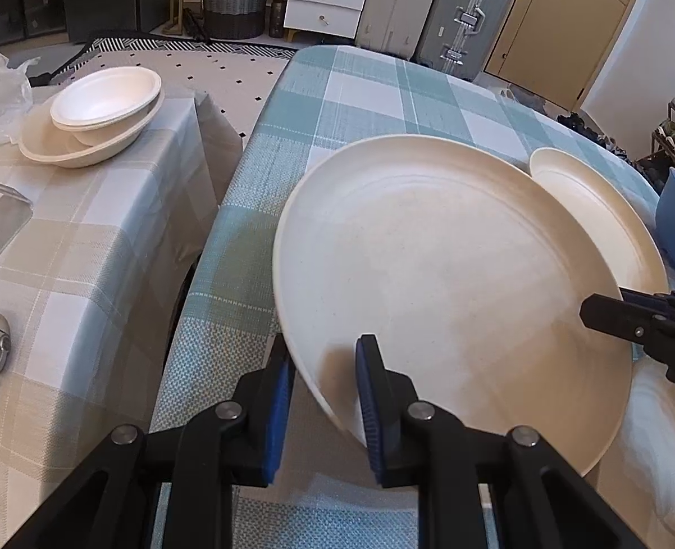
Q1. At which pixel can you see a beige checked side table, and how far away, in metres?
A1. (x=69, y=240), 0.290 metres

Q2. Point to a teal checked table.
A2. (x=362, y=89)

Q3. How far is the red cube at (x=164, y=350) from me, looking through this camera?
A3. Not in frame.

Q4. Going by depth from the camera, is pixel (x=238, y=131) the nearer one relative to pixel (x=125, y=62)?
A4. Yep.

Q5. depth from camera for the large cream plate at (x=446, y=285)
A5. 0.197 metres.

